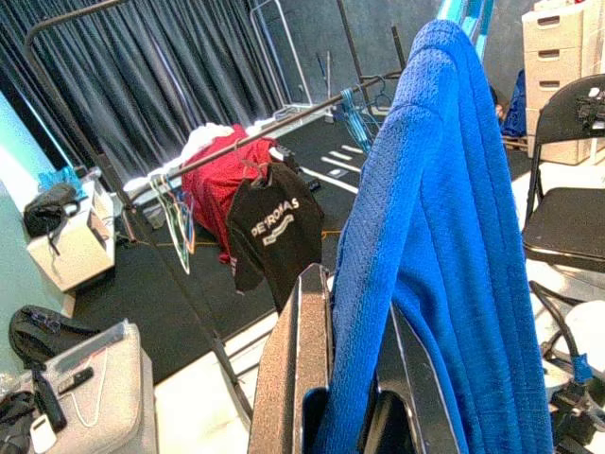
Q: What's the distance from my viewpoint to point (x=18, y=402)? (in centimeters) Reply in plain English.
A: It's 101.0 cm away.
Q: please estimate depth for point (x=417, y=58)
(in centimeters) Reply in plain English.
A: 9.3 cm from the camera.
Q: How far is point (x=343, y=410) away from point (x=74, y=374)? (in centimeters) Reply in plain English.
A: Just about 132.4 cm.
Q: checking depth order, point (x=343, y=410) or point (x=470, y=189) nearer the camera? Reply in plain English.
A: Point (x=343, y=410), it seems.
